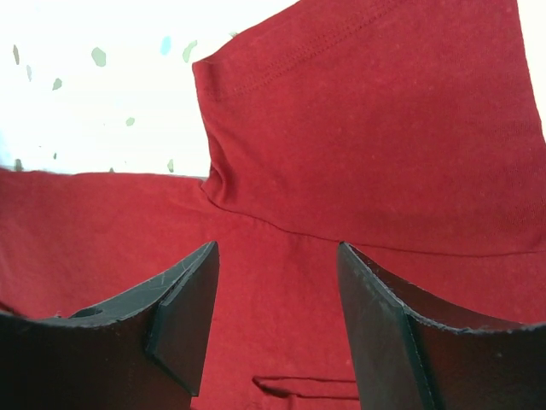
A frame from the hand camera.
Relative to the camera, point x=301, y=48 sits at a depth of 19.9 centimetres.
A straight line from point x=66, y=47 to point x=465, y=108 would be 31.2 centimetres long.
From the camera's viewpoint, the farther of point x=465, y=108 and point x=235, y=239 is point x=235, y=239.
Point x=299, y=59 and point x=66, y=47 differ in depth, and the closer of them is point x=299, y=59.
